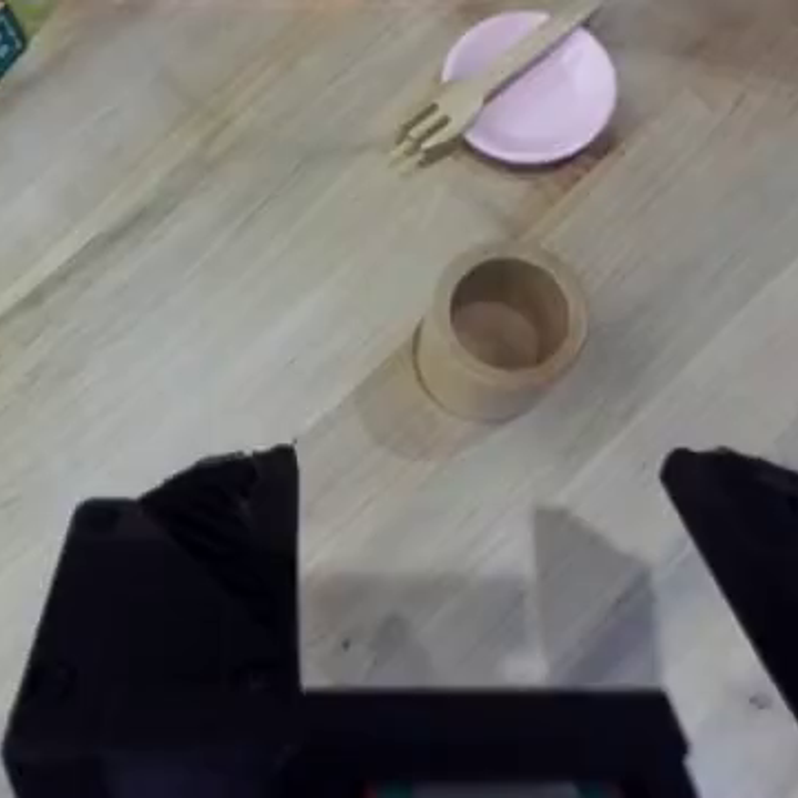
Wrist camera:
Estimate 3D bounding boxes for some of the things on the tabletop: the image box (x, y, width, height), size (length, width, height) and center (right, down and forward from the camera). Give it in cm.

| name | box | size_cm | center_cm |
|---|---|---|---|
| wooden cup | [415, 246, 172, 175] | [5.9, 5.5, 5.8] | [3.7, -2.2, 33.3] |

